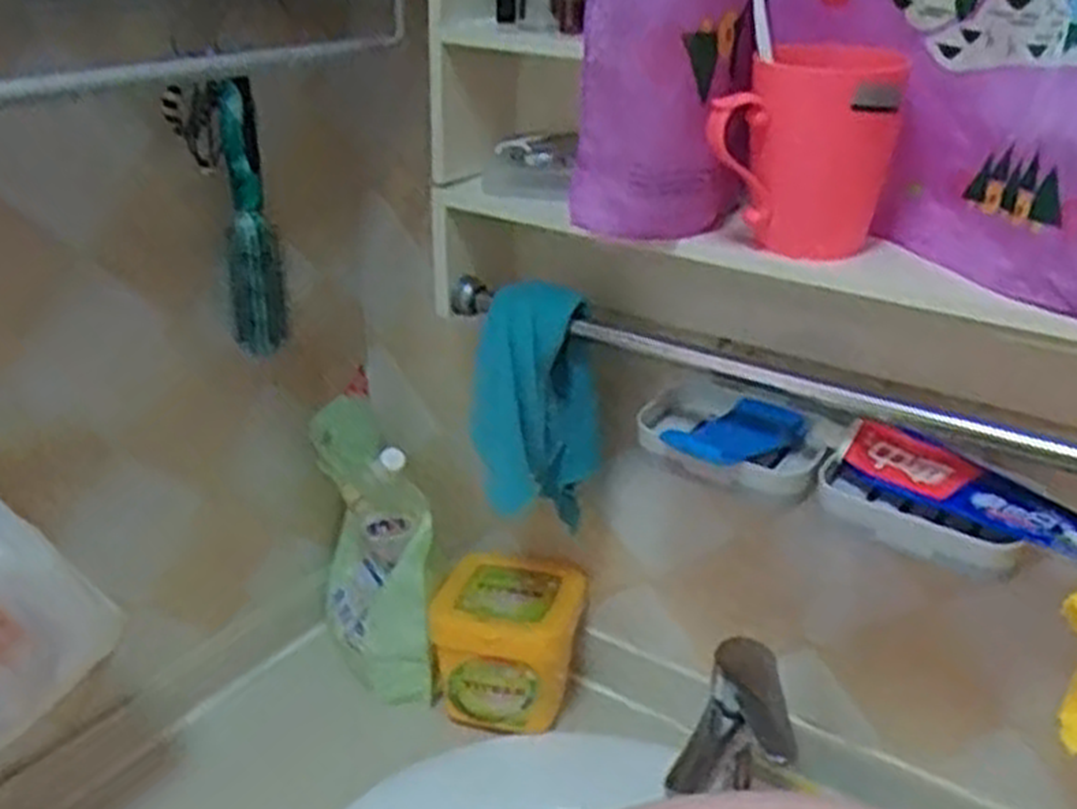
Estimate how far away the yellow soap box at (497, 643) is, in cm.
91.1
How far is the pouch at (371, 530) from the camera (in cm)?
92.1
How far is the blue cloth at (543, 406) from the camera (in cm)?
77.6
